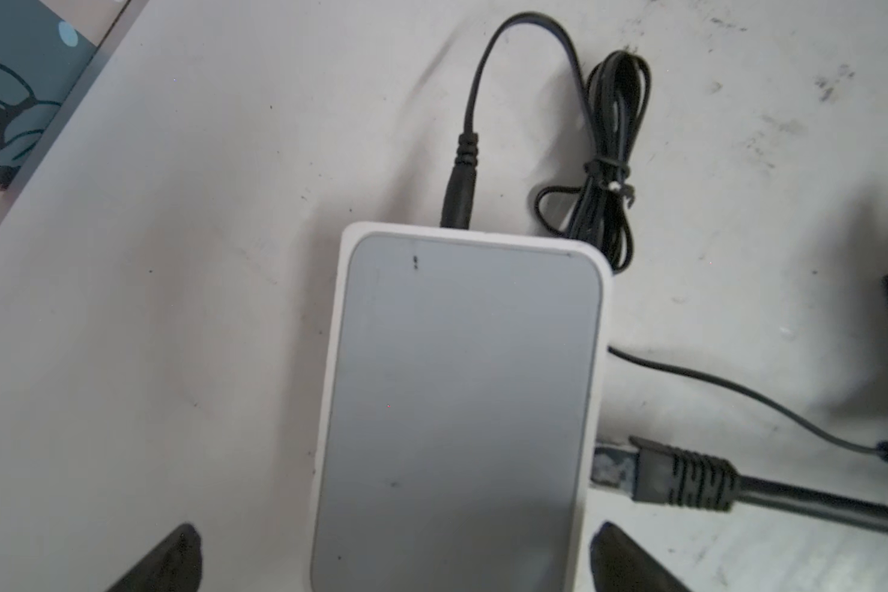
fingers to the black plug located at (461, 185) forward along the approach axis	5.4 cm.
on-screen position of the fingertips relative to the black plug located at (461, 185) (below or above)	Below.
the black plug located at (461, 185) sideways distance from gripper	2.1 cm to the right.
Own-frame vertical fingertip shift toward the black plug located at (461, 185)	Up.
